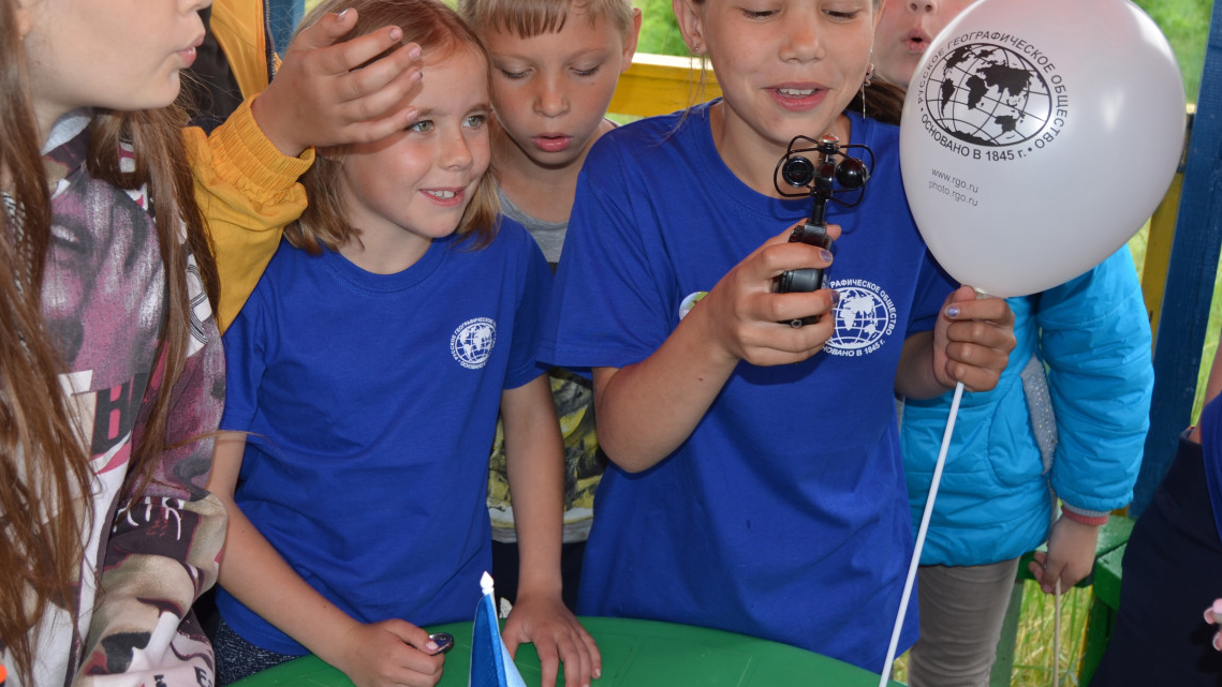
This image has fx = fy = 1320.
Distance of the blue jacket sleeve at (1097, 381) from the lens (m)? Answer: 1.299
